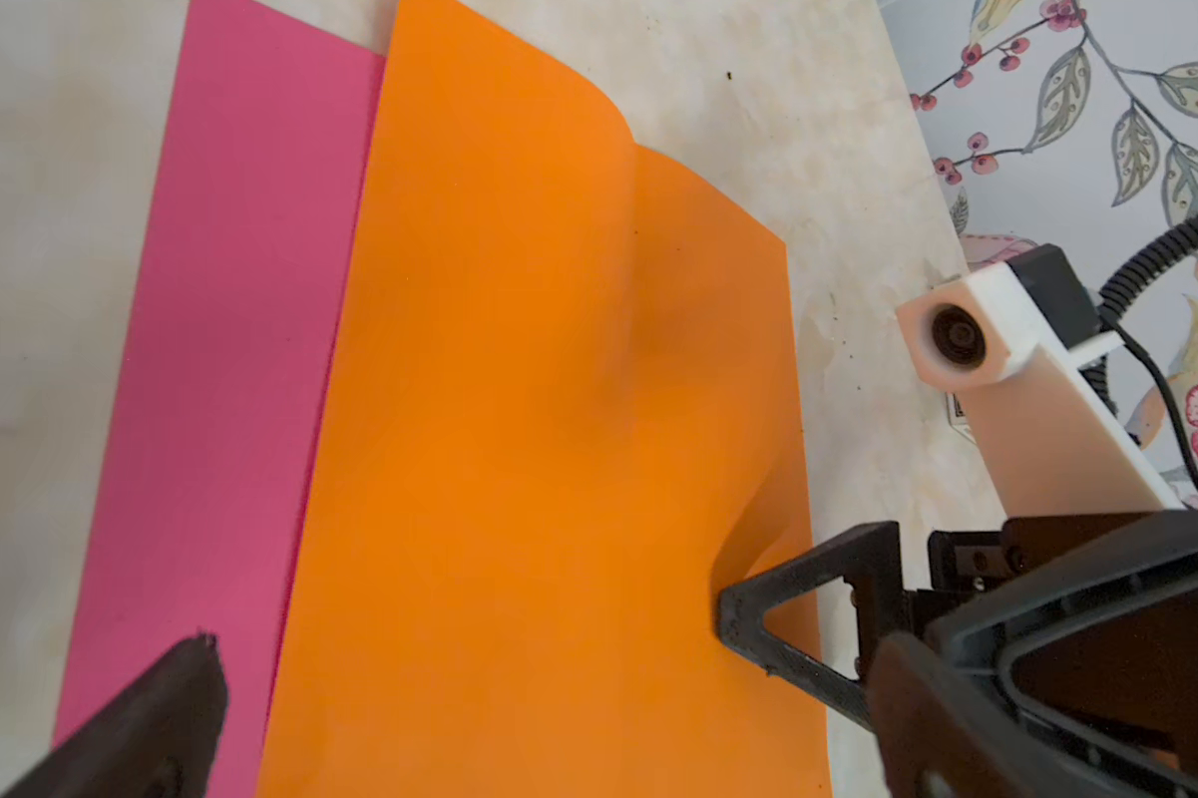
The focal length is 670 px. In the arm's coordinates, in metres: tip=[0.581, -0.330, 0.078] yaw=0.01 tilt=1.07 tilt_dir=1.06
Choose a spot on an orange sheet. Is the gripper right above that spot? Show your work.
Orange sheet: at (529, 743)
Where the gripper would land: (352, 653)
Error right in the picture ≈ 0.048 m
Error up in the picture ≈ -0.020 m
Picture right, in the arm's axes = (cos(yaw), sin(yaw)) = (cos(0.01), sin(0.01)) = (1.000, 0.010)
Picture up, in the arm's axes = (-sin(yaw), cos(yaw)) = (-0.010, 1.000)
Move = error right · picture right + error up · picture up = 0.048 · (1.000, 0.010) + (-0.020) · (-0.010, 1.000) = (0.048, -0.020) m
Target = tip + move = (0.581, -0.330) + (0.048, -0.020) = (0.629, -0.350) m
Distance to move = √(0.048² + (-0.020)²) = 0.052 m
Lined up (within 0.02 m)? 0.052 ≥ 0.02, so no
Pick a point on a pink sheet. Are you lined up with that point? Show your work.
Pink sheet: at (275, 91)
Where the gripper would land: (352, 653)
Error right in the picture ≈ -0.035 m
Error up in the picture ≈ 0.110 m
Picture right, in the arm's axes = (cos(yaw), sin(yaw)) = (cos(0.01), sin(0.01)) = (1.000, 0.010)
Picture up, in the arm's axes = (-sin(yaw), cos(yaw)) = (-0.010, 1.000)
Move = error right · picture right + error up · picture up = -0.035 · (1.000, 0.010) + 0.110 · (-0.010, 1.000) = (-0.036, 0.110) m
Target = tip + move = (0.581, -0.330) + (-0.036, 0.110) = (0.545, -0.220) m
Distance to move = √((-0.036)² + 0.110²) = 0.116 m
Lined up (within 0.02 m)? 0.116 ≥ 0.02, so no
